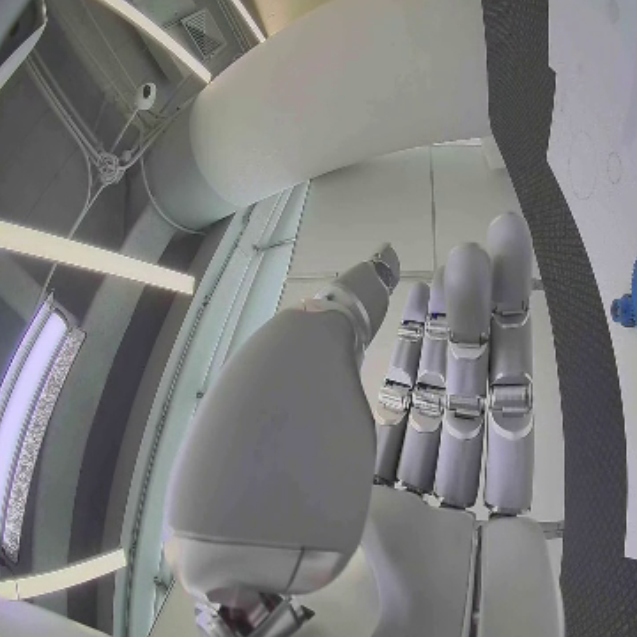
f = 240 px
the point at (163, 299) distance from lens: 151.6 cm.
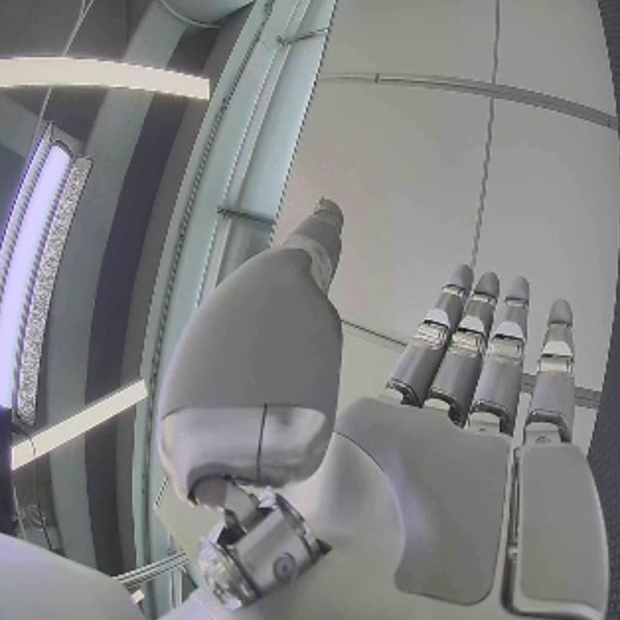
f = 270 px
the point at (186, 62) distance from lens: 144.5 cm.
